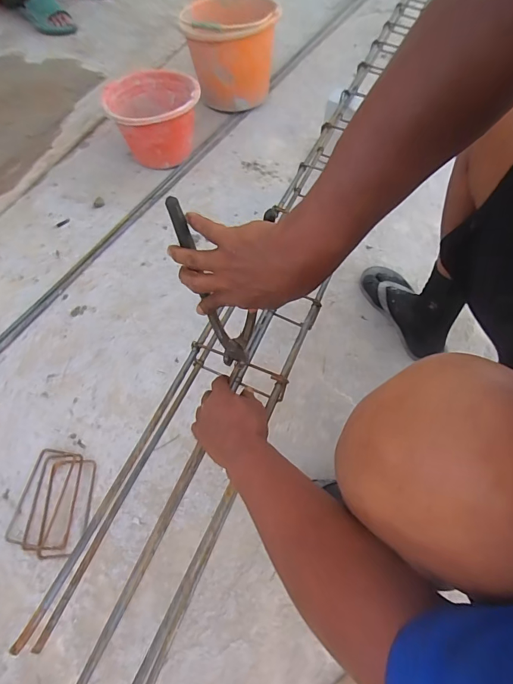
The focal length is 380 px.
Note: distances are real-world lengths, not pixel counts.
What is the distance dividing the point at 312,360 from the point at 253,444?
0.469m

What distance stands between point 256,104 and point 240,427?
1288mm

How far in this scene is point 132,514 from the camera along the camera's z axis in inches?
25.67

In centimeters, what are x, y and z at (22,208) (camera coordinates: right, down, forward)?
(-61.9, -35.4, 101.7)

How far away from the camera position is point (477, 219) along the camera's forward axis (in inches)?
20.29

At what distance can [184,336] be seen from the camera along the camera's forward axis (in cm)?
80.8

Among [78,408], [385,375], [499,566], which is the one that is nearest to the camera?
[499,566]

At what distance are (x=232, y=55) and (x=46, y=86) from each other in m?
0.676

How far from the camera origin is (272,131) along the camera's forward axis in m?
1.251

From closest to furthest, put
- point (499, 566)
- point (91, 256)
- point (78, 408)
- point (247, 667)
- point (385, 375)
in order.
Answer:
point (499, 566), point (247, 667), point (78, 408), point (385, 375), point (91, 256)

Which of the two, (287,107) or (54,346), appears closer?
(54,346)

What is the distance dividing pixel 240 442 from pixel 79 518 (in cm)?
42.5

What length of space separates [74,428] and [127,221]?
537 millimetres

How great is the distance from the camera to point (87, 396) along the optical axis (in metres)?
0.757

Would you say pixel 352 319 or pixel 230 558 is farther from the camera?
pixel 352 319

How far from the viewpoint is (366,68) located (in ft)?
3.166

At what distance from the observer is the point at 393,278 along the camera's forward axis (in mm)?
900

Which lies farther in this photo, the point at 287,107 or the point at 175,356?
the point at 287,107

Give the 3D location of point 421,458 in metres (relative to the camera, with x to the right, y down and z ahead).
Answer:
(0.084, 0.060, 0.197)

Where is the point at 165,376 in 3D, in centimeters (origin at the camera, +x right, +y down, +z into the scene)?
(-18.5, 7.1, 77.7)

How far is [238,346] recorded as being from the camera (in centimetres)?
50.3

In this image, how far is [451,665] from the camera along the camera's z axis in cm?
18.9

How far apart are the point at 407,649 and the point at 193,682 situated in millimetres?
511
